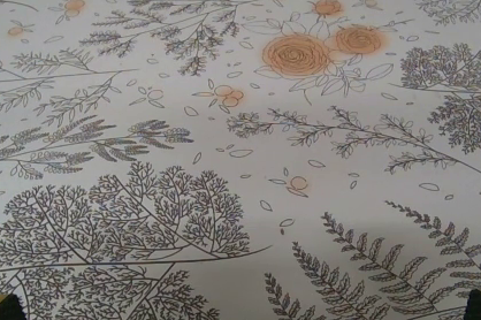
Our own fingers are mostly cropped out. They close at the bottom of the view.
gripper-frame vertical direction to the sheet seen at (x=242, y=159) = down
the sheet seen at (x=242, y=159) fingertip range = 13 cm
